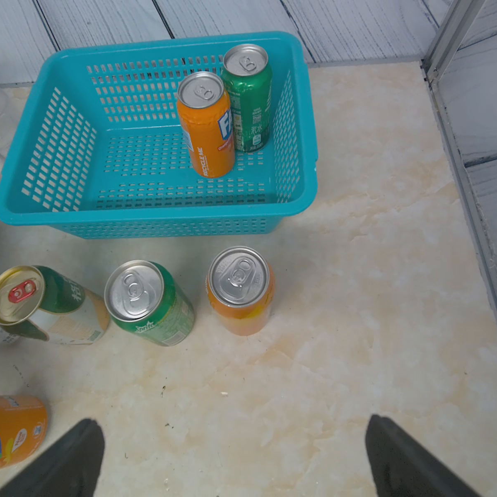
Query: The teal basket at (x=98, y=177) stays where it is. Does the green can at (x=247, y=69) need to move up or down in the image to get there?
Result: down
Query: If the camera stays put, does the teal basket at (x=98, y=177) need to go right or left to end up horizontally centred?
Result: right
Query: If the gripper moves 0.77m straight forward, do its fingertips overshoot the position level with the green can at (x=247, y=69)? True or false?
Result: true
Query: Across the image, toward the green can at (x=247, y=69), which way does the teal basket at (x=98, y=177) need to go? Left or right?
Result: right
